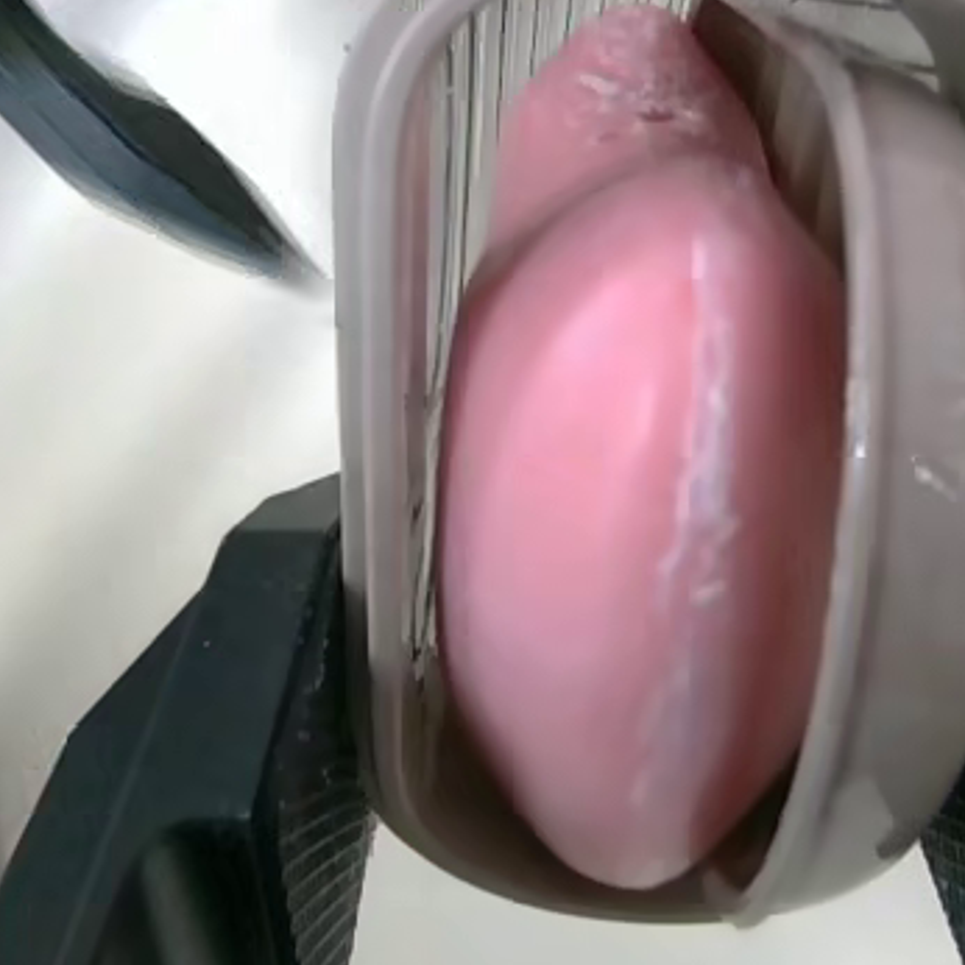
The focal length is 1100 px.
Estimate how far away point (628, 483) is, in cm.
5.6
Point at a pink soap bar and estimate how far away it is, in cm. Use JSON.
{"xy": [640, 475], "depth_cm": 5.5}
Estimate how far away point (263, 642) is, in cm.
6.2
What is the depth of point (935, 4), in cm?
6.3
